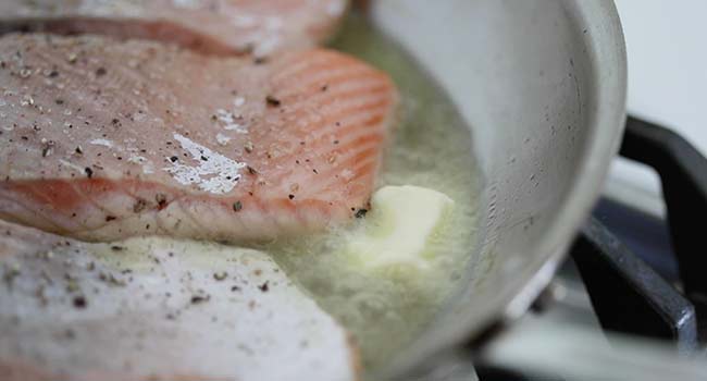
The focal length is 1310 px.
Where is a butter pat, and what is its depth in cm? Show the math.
Pixel: (400, 226)
Endpoints: (359, 258), (444, 194)
Size in pixels = sqrt((444 - 359)^2 + (258 - 194)^2) = 106 px
Real size: about 3.2 cm
Distance = focal length * real size / size in pixels = 1310 * 3.2 / 106 = 39.5 cm
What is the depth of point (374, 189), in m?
0.412
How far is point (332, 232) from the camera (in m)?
0.395
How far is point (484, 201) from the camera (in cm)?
41.4
